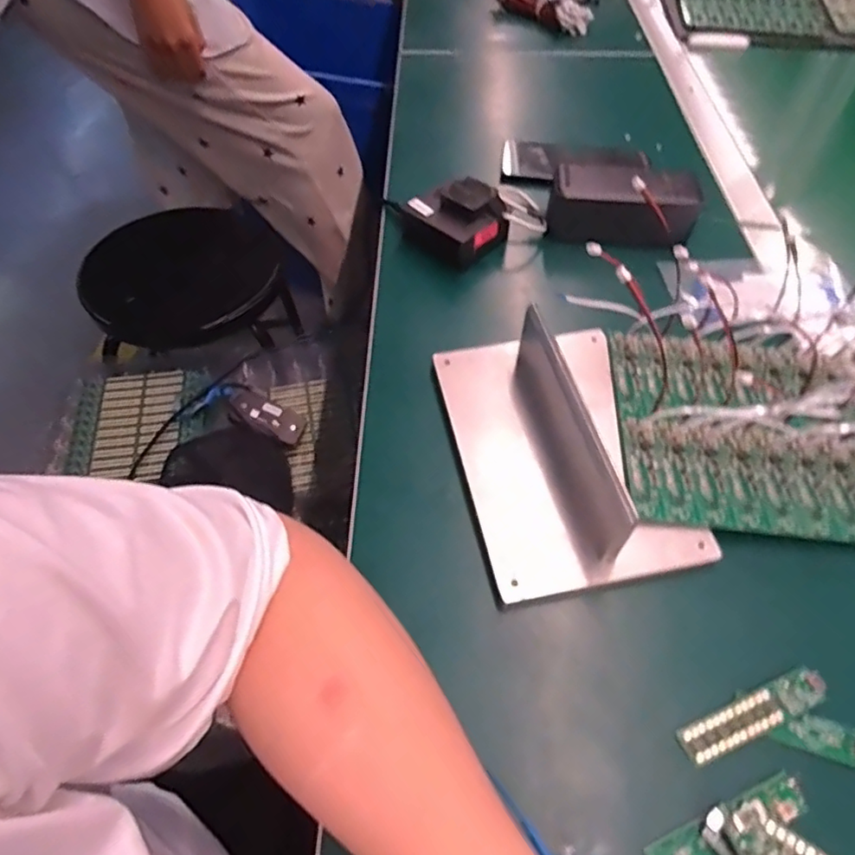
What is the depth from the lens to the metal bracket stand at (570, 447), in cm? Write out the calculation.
Edges: (531, 305), (612, 585)
Physical size across the view ≈ 19.2 cm
Apparent size = sqrt((612 - 531)^2 + (585 - 305)^2) = 291 px
Focal length ≈ 590 px
Depth = focal length * physical size / apparent size = 590 * 19.2 / 291 = 38.9 cm
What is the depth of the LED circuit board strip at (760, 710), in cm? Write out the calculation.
Edges: (683, 750), (823, 680)
Physical size across the view ≈ 8.2 cm
Apparent size = sqrt((823 - 683)^2 + (750 - 680)^2) = 157 px
Depth = focal length * physical size / apparent size = 590 * 8.2 / 157 = 30.8 cm
